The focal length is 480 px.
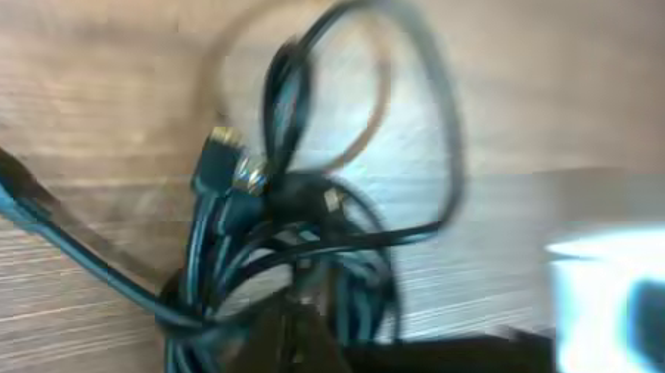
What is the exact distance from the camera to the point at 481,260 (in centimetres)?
28.9

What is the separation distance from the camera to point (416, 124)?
23.7 cm

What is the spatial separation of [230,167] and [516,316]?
23.9 cm

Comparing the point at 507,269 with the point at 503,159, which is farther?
the point at 507,269

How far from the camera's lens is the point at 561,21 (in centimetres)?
29.2

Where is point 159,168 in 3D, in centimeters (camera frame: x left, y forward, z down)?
(6.2, 16.7, -0.6)

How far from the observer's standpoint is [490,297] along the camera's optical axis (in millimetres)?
301

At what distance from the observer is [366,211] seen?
22.3 cm

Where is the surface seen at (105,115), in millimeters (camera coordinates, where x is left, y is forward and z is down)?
(76, 153, -23)

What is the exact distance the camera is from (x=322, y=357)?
71 millimetres

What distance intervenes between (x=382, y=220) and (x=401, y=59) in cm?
7.7

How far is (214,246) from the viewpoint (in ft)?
0.550

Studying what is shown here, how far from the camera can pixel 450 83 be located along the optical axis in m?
0.246

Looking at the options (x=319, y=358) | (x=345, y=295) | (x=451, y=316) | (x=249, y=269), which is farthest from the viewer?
(x=451, y=316)

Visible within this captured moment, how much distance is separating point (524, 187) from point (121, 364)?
0.241 meters

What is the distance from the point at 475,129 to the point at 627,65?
16.6cm

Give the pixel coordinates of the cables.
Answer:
(266, 238)

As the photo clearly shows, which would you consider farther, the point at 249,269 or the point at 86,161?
the point at 249,269
